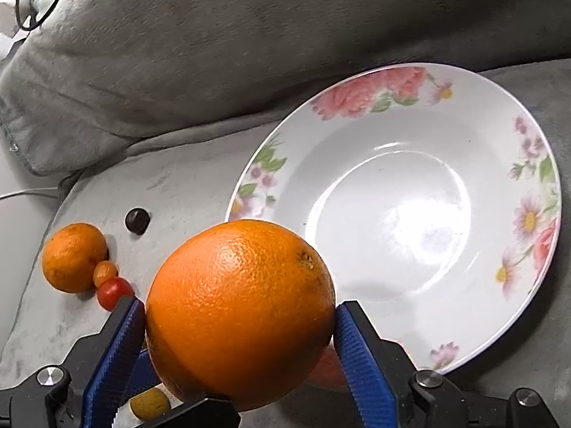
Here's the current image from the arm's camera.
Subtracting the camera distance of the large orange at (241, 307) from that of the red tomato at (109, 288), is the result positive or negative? positive
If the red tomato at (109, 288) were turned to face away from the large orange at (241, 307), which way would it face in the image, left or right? left
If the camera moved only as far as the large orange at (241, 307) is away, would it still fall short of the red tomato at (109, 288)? yes
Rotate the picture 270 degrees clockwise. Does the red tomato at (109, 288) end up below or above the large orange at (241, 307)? below
